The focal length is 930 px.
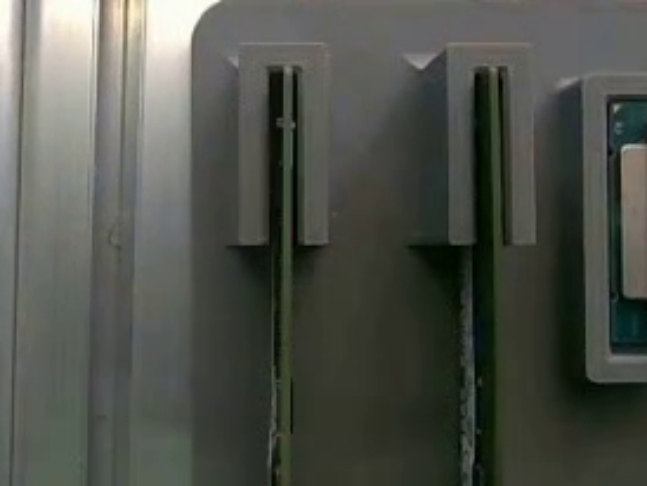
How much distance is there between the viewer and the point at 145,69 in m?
0.186

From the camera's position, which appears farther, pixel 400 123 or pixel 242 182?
pixel 400 123

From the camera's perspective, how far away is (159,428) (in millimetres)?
185

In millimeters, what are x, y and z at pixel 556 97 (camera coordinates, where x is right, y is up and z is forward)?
(46, 29, 188)

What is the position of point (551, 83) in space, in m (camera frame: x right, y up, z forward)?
(0.045, 0.032, 0.189)

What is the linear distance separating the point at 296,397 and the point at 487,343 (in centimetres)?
4.0

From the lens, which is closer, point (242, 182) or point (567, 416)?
point (242, 182)

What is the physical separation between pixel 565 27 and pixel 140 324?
104mm

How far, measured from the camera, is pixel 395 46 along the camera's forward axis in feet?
0.612

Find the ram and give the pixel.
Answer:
(282,350)

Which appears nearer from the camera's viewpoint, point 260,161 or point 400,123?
point 260,161

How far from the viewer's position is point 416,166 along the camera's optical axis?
185 millimetres

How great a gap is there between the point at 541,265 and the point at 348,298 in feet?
0.126

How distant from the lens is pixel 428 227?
0.578 feet

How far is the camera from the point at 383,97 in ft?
0.608

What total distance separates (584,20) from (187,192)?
8.7cm

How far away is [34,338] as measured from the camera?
7.25 inches

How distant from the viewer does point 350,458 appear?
18.2cm
